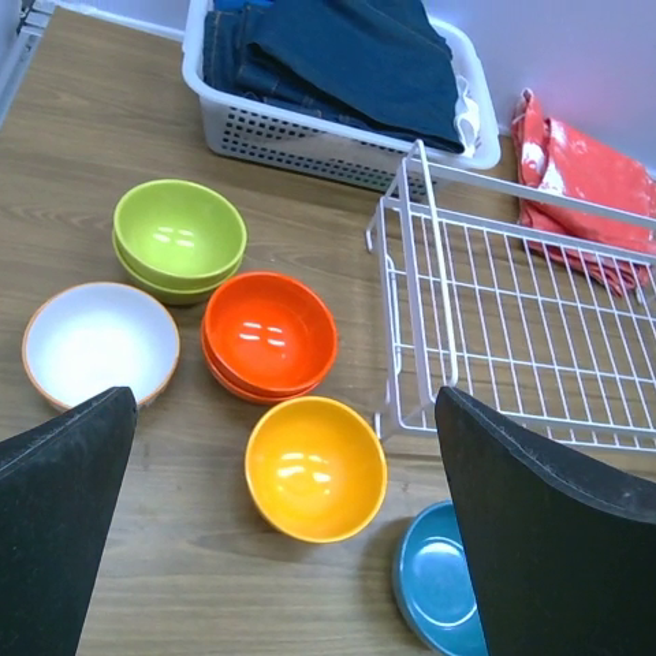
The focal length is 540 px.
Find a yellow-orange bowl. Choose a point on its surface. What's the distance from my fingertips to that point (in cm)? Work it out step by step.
Where the fingertips would meet: at (284, 402), depth ≈ 14.9 cm
Yellow-orange bowl: at (317, 470), depth ≈ 43.5 cm
Forward = object depth - fingertip depth = 43.5 - 14.9 = 28.6 cm
Right of the fingertips ≈ 1.5 cm
Down from the fingertips ≈ 9.2 cm
Straight-line distance = sqrt(forward^2 + right^2 + down^2) = sqrt(28.6^2 + 1.5^2 + 9.2^2) = 30.1 cm
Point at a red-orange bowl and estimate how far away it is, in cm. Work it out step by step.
Pixel: (268, 327)
Edges: (205, 334), (336, 334)
Span in pixels = 336 - 205 = 131 px
True span ≈ 11.0 cm
Distance = focal length * true span / span in pixels = 540 * 11.0 / 131 = 45.3 cm
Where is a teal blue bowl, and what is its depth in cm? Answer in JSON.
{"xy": [435, 597], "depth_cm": 43.3}
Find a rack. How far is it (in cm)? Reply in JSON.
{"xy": [593, 368], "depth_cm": 61.8}
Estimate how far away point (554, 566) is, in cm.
8.1
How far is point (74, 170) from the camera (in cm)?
53.4
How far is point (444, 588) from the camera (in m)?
0.440
